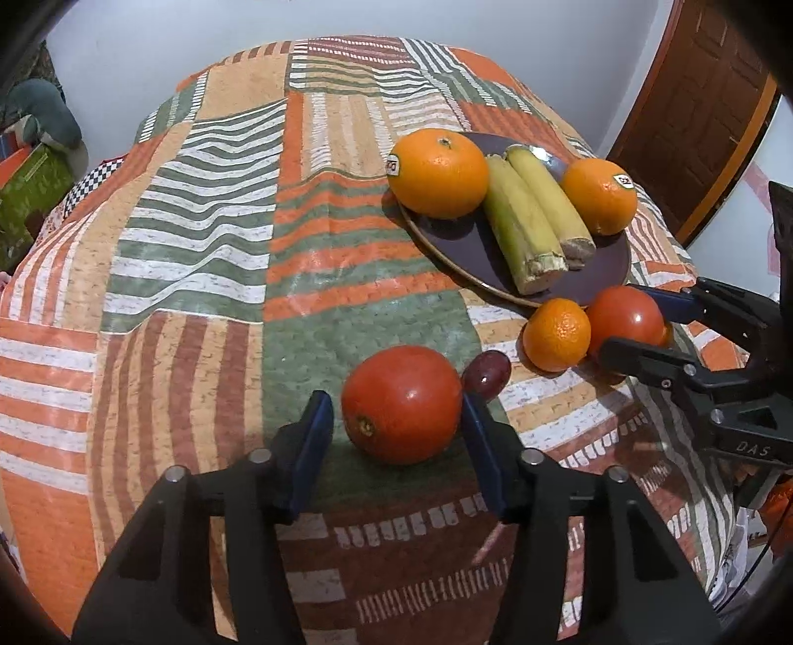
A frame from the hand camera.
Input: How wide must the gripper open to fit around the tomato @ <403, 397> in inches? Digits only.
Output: 1.7
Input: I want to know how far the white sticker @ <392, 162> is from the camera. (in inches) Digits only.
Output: 6.3
